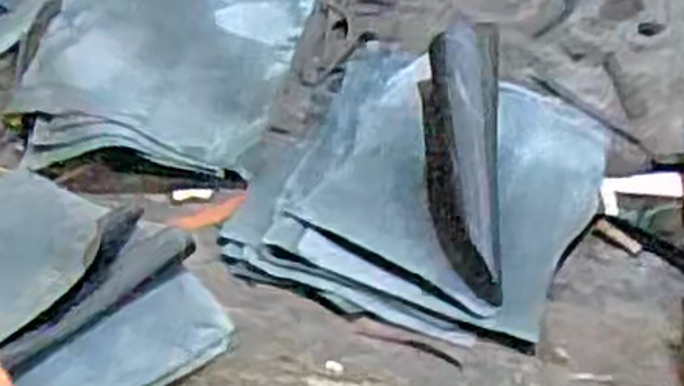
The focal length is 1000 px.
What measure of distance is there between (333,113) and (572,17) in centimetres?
26.6

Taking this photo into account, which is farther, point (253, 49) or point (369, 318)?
point (253, 49)

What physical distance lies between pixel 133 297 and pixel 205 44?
0.32m

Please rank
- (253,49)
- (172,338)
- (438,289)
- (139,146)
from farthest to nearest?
(253,49)
(139,146)
(438,289)
(172,338)

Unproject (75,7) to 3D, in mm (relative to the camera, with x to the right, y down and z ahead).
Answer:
(-253, -176, 930)

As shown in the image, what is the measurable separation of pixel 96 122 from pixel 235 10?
0.19m

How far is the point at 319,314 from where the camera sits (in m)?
0.71

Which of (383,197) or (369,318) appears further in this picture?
(383,197)

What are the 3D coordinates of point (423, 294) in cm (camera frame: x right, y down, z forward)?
(5.9, 7.3, 72.2)

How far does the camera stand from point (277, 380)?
64.6 cm

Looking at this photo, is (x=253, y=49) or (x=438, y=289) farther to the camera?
(x=253, y=49)

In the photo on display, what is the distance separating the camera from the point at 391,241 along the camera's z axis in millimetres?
752

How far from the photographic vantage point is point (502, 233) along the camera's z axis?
0.78 meters

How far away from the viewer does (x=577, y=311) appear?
2.467 feet

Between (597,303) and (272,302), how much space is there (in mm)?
246

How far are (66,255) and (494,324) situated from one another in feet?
1.01

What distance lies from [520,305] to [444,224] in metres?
0.08

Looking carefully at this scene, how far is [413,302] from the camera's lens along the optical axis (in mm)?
719

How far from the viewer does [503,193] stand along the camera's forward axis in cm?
80.1

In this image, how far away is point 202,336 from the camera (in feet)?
2.19

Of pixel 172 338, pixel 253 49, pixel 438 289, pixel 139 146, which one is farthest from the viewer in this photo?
pixel 253 49

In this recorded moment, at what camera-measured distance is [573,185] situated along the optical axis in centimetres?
83.2

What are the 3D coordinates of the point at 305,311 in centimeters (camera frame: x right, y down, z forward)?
(-2.6, 8.4, 70.8)
